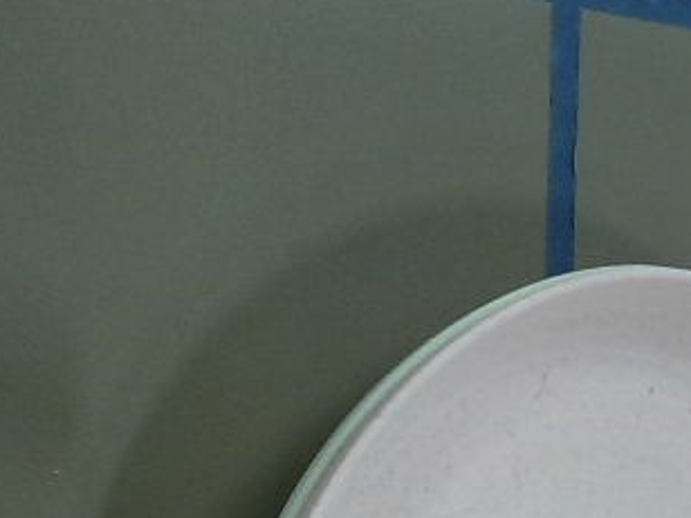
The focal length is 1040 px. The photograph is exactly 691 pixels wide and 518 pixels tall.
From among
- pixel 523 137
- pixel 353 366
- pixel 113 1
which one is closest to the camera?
pixel 113 1

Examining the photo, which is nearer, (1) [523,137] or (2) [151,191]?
(2) [151,191]

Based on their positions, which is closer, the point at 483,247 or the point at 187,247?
the point at 187,247

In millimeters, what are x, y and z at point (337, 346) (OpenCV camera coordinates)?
(-2, 22, 256)

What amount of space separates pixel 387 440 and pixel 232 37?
10.0cm

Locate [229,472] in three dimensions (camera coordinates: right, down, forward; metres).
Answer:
(-0.027, 0.050, 0.244)

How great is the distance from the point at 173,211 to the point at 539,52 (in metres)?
0.110

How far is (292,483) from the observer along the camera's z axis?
0.822 feet

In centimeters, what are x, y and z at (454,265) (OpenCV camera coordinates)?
(2.8, 0.2, 27.1)

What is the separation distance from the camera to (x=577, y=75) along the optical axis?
11.37 inches

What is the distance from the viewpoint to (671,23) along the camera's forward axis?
304 mm

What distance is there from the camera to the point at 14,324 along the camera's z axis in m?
0.225

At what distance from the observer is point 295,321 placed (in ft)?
0.828

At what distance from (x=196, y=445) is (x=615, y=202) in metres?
0.136

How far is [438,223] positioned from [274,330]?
5.2cm

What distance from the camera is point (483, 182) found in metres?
0.275

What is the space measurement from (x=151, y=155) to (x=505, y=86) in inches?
3.83

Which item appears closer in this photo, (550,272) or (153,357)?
(153,357)

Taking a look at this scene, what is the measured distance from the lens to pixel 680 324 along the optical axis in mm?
267

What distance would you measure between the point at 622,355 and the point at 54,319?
0.141 metres

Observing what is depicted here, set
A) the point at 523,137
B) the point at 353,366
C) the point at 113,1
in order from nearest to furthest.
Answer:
the point at 113,1, the point at 353,366, the point at 523,137

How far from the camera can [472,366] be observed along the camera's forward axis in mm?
240

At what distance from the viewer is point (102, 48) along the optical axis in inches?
9.25
